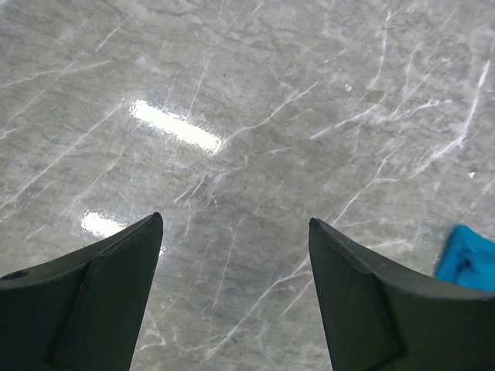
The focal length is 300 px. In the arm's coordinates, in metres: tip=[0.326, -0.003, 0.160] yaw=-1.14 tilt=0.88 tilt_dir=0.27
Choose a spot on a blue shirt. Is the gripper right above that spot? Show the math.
Blue shirt: at (468, 258)
Spot straight below the gripper: (212, 202)
Error right in the image ≈ 0.287 m
Error up in the image ≈ -0.063 m
Image right, in the arm's axes = (cos(yaw), sin(yaw)) = (cos(-1.14), sin(-1.14)) = (0.418, -0.909)
Image up, in the arm's axes = (-sin(yaw), cos(yaw)) = (0.909, 0.418)
Move = error right · image right + error up · image up = 0.287 · (0.418, -0.909) + (-0.063) · (0.909, 0.418) = (0.063, -0.287) m
Goal = tip + move = (0.326, -0.003) + (0.063, -0.287) = (0.389, -0.290) m
Distance to move = √(0.063² + (-0.287)²) = 0.294 m
Lined up (within 0.02 m)? 0.294 ≥ 0.02, so no
